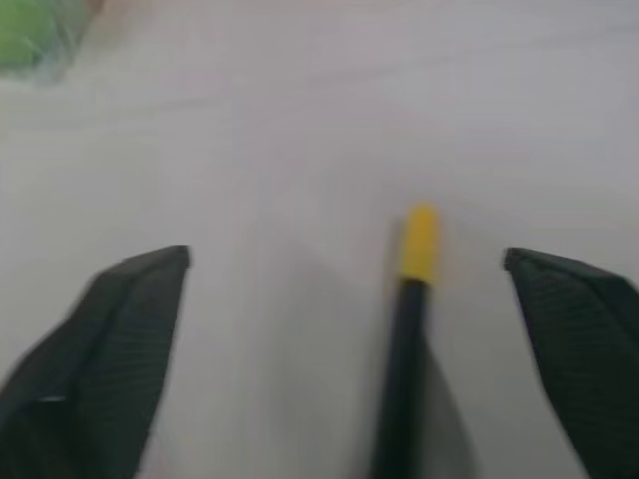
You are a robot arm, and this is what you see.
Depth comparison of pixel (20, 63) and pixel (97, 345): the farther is pixel (20, 63).
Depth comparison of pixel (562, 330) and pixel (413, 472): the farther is pixel (413, 472).
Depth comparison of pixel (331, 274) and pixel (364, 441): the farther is pixel (331, 274).
